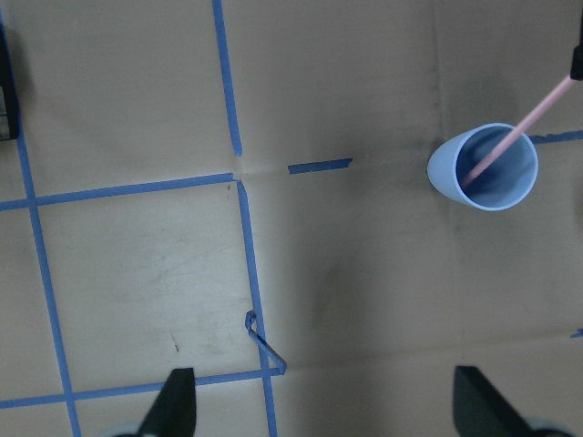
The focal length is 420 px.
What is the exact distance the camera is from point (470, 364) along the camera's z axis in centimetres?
51.1

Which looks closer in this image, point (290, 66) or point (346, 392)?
point (290, 66)

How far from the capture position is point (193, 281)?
0.493 m

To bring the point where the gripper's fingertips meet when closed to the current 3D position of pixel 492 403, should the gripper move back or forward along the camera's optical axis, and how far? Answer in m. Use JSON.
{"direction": "back", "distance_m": 0.042}

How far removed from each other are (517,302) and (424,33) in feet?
1.088

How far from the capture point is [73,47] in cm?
46.0

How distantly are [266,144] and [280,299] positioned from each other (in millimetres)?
182

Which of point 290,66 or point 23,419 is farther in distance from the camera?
point 23,419

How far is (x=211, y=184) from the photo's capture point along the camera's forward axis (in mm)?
480

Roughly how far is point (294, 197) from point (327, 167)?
5.1 centimetres

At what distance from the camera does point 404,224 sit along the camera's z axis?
1.604ft

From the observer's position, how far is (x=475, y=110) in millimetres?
475

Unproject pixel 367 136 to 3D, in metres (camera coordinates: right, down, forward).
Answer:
(0.081, -0.092, 0.476)

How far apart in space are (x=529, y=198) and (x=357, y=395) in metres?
0.310

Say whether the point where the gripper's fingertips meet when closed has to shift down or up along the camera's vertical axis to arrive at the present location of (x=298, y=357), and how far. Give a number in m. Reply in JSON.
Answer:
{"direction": "down", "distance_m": 0.109}

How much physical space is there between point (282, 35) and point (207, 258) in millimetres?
264

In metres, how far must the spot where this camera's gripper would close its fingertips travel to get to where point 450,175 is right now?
0.275

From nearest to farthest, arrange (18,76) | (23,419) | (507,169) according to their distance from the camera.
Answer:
(507,169) < (18,76) < (23,419)

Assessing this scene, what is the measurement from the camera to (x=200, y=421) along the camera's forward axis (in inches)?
20.28

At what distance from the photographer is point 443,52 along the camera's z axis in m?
0.466

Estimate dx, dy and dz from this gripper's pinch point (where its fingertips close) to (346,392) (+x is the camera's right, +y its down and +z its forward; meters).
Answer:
(0.050, 0.155, 0.353)

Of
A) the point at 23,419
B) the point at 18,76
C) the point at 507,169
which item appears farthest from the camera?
the point at 23,419

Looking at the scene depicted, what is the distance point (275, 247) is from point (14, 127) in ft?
1.050

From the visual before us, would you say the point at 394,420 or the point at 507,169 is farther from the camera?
the point at 394,420

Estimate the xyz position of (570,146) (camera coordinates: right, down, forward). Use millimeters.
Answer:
(315, -82, 481)

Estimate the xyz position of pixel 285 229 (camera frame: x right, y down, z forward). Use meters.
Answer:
(-0.011, 0.014, 0.487)

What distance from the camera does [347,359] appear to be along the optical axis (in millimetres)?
508
